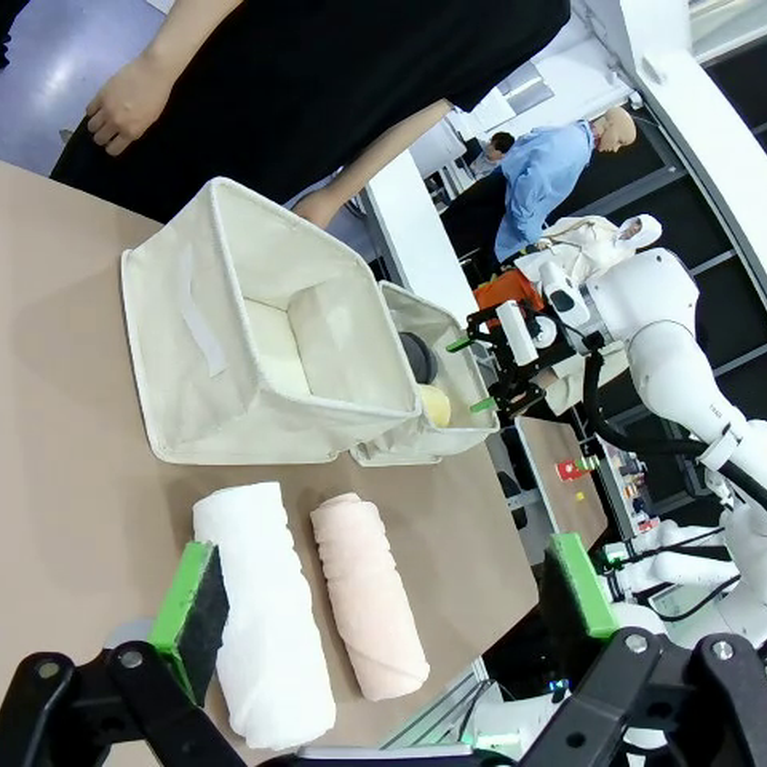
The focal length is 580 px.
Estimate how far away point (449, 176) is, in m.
2.836
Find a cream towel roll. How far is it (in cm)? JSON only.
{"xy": [374, 622], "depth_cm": 53.8}
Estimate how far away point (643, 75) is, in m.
3.405
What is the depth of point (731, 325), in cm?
327.4
